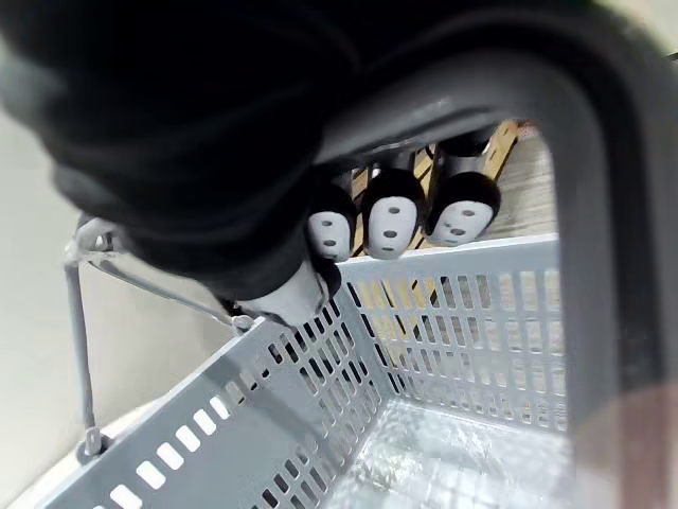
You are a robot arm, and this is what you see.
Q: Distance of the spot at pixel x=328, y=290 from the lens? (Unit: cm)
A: Around 11.3 centimetres.
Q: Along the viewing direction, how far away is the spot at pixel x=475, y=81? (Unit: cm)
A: 4.8 centimetres or so.
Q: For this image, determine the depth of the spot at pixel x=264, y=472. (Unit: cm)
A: Roughly 24.2 centimetres.
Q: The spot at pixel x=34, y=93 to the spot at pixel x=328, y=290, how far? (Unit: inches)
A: Somewhere around 3.4 inches.
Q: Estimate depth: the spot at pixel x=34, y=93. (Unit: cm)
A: I'd say 4.3 centimetres.
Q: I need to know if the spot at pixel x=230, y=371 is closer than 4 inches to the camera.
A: no
